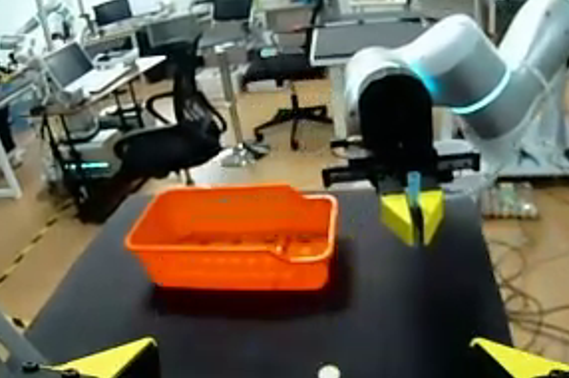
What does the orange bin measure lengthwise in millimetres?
316

